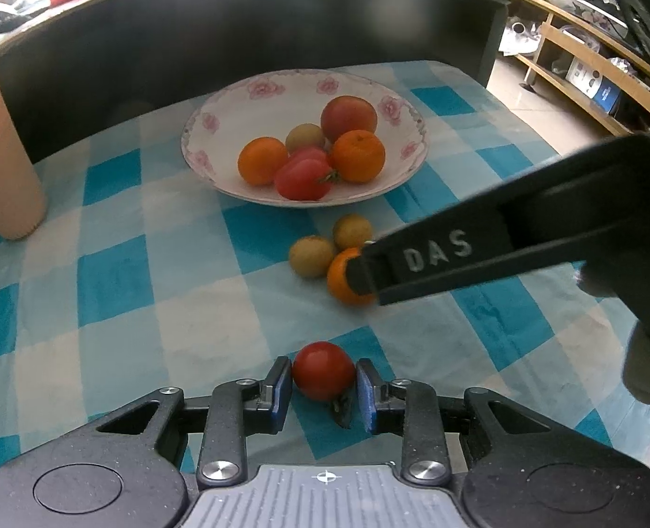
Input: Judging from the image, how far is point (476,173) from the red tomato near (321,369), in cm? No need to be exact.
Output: 22 centimeters.
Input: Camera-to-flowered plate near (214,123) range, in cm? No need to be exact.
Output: 26 centimeters.
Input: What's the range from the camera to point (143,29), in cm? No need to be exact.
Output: 23 centimeters.
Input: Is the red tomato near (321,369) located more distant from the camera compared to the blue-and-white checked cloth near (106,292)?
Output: No.
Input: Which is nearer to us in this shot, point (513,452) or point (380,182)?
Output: Point (513,452).
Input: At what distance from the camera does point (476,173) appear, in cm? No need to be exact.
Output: 27 centimeters.
